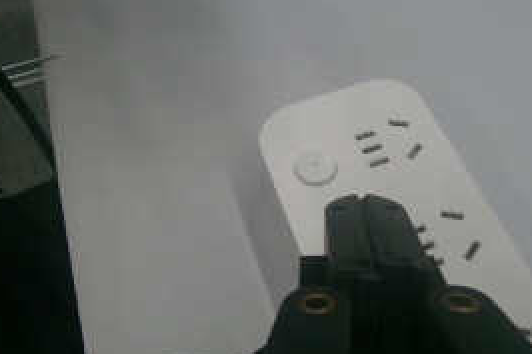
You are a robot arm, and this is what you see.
The round button: how wide? Use a full sentence.
=> The breadth of the round button is about 1.5 cm.
Please estimate how far the round button located at (317, 165) lies from the white power strip located at (361, 139). Use a full sentence.
=> Going straight from the round button to the white power strip covers 2.1 cm.
Give me the depth of the white power strip. Use a full sentence.
=> Looking through the camera, the white power strip is about 16.5 cm away.
depth of the round button
Use a full sentence.
=> From where the picture was taken, the round button is about 15.8 cm away.
